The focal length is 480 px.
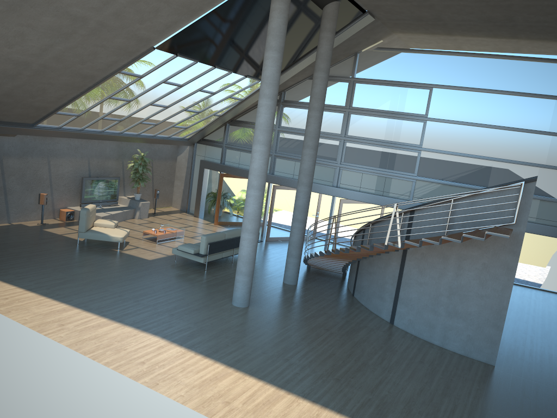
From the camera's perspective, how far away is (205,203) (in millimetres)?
19325

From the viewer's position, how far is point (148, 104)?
14.0 meters

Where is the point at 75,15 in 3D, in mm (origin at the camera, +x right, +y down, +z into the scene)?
(-3738, -3558, 8875)

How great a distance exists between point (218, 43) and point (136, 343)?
719cm

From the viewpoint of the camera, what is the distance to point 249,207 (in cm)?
996

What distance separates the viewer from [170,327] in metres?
8.83

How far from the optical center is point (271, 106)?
31.6 feet

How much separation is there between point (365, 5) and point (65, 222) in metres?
11.0

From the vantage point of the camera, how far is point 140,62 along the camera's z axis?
37.2 feet

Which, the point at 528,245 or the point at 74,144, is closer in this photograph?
the point at 74,144

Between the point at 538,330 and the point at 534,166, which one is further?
the point at 534,166

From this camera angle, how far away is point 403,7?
1162cm

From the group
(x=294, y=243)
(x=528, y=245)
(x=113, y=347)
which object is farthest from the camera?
(x=528, y=245)

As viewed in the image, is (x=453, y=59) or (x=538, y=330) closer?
(x=538, y=330)

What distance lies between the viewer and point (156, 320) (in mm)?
9025

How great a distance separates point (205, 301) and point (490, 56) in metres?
10.2

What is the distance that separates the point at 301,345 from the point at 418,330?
9.02 ft

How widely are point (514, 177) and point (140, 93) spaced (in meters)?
10.7

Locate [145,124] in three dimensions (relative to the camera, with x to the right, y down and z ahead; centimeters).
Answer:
(-430, -273, 1558)

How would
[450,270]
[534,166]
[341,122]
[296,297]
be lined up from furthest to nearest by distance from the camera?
1. [341,122]
2. [534,166]
3. [296,297]
4. [450,270]

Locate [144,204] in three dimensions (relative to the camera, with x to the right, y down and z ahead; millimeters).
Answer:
(-4831, -167, 17452)

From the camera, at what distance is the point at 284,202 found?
16856mm

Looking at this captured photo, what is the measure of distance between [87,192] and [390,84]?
1040cm
